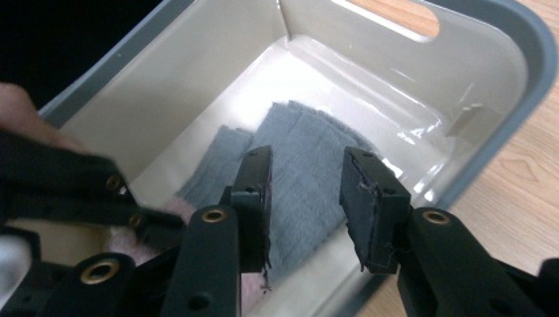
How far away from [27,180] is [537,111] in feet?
0.897

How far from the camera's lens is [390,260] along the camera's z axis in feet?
0.254

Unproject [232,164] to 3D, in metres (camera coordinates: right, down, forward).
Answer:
(-0.034, 0.005, 0.208)

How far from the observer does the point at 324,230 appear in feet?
0.582

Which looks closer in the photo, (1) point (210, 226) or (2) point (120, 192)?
(1) point (210, 226)

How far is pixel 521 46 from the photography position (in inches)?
4.66

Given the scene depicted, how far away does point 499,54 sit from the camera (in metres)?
0.131

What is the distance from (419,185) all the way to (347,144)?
5.3cm

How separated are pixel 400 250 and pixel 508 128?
6.8 cm

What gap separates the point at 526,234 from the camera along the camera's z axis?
0.162 meters

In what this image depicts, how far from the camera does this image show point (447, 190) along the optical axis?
0.335 ft

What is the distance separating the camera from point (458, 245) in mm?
60

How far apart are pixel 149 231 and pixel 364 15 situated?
177mm

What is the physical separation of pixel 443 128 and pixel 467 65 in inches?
2.06

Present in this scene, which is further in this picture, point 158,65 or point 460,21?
point 158,65

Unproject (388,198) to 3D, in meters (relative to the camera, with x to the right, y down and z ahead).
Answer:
(0.027, 0.010, 0.072)

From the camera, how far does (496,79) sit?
0.454 feet

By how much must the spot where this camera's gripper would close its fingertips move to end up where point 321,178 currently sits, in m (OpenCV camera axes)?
(0.019, 0.007, 0.076)

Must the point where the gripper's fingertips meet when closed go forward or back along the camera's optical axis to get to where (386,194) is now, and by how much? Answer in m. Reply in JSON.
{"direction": "back", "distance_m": 0.040}

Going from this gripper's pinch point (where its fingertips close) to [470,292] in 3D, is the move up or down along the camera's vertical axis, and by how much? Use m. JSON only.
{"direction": "down", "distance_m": 0.016}

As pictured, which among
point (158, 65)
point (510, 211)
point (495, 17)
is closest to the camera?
point (495, 17)

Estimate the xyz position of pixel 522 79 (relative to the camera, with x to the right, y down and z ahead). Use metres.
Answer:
(0.102, -0.033, 0.119)

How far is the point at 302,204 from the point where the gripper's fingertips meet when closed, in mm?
77

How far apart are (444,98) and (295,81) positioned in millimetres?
109

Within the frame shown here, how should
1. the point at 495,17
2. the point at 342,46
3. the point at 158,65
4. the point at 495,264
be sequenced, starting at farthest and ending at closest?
the point at 342,46 → the point at 158,65 → the point at 495,17 → the point at 495,264

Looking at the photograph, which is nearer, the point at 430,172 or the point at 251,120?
the point at 430,172

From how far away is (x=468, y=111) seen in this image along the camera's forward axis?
173 mm
